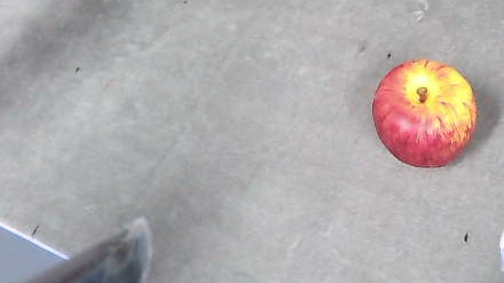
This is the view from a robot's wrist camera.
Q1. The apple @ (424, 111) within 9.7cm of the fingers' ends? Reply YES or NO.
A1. NO.

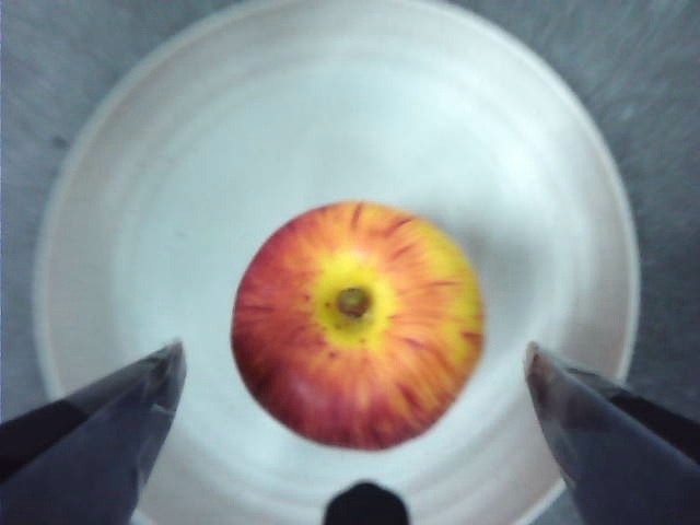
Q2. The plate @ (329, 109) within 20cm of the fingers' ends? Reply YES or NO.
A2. YES.

